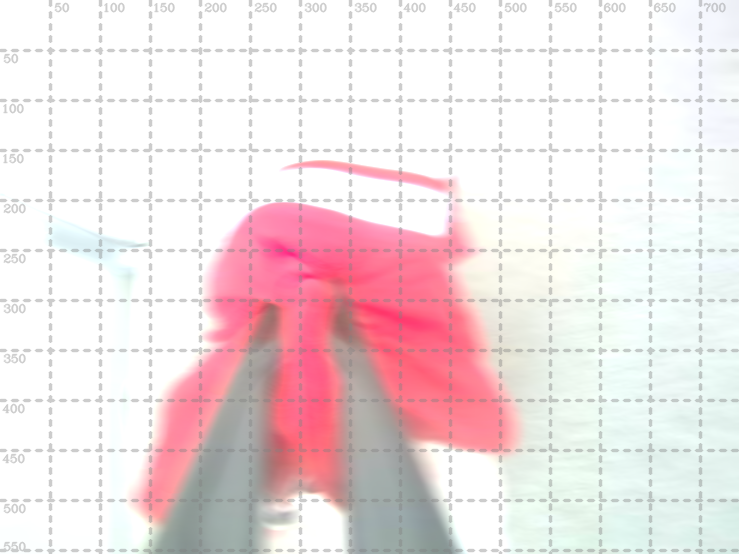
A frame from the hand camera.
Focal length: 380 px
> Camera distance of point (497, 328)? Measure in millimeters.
About 221 mm.
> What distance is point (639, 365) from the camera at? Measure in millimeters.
Point (639, 365) sits about 202 mm away.
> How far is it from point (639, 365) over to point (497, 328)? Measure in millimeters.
Around 68 mm.
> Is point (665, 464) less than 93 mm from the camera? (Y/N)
N
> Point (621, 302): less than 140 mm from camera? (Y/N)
N
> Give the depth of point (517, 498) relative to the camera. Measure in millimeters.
Close to 197 mm.
